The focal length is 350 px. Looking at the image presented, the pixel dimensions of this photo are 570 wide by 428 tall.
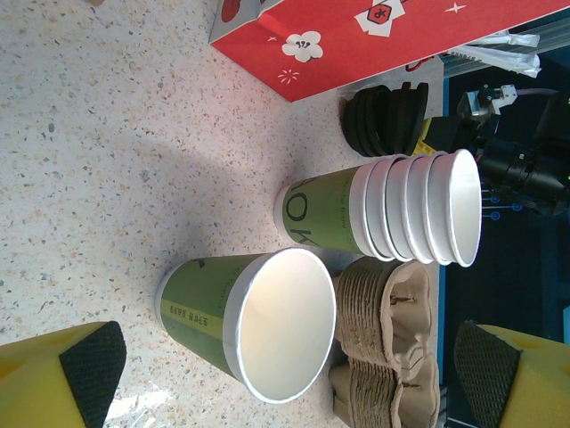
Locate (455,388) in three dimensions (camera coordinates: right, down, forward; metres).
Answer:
(0.358, 0.366, 0.720)

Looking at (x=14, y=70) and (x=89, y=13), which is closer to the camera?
(x=14, y=70)

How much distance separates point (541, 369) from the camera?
0.213ft

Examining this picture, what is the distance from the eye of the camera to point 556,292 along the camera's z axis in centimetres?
64.0

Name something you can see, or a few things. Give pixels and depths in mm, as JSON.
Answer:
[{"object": "cup", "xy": [267, 331], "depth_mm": 246}]

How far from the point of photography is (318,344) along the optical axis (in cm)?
23.0

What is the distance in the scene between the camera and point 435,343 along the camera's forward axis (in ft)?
2.271

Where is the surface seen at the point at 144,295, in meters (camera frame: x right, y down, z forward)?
(-0.101, 0.059, 0.250)

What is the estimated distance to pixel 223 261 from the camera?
223 millimetres

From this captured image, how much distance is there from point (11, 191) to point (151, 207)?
0.276 ft

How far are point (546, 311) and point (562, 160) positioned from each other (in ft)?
1.307

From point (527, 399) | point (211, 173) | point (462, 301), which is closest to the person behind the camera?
point (527, 399)

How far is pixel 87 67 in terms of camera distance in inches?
8.86

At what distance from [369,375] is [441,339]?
47.1 centimetres

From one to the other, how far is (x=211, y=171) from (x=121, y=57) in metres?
0.106

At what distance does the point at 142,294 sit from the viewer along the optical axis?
9.78 inches

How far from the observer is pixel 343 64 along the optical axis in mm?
307

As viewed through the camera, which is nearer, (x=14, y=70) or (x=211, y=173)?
(x=14, y=70)
